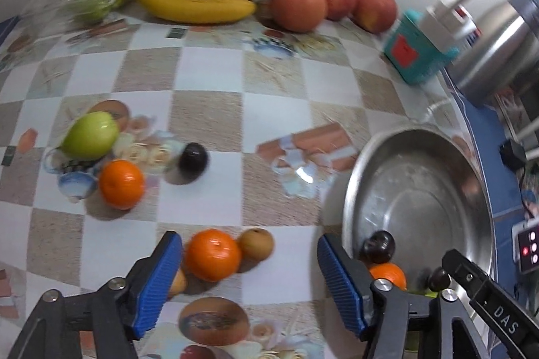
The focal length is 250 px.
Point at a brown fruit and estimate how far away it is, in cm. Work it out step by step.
Pixel: (255, 242)
Edges: (241, 251), (272, 237)
Span in pixels = √((272 − 241)² + (251 − 237)²) = 34 px
True span ≈ 2.4 cm
Distance from the camera = focal length × true span ÷ span in pixels = 250 × 2.4 ÷ 34 = 17.6 cm
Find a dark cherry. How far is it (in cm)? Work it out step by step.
Pixel: (195, 159)
Edges: (184, 177), (202, 145)
Span in pixels = √((202 − 184)² + (177 − 145)²) = 37 px
True span ≈ 2.9 cm
Distance from the camera = focal length × true span ÷ span in pixels = 250 × 2.9 ÷ 37 = 19.6 cm
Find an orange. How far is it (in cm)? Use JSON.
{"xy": [213, 255], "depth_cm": 15.0}
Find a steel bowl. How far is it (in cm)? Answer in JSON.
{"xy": [413, 186], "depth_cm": 22.2}
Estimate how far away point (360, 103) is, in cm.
24.9
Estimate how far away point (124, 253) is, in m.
0.169
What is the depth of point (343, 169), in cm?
21.7
